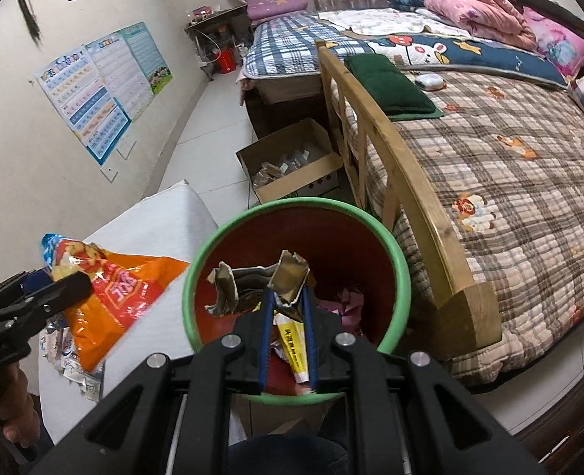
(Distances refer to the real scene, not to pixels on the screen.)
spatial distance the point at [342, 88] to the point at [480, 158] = 30.9 centimeters
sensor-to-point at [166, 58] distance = 138.5 centimeters
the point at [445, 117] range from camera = 44.4 centimeters
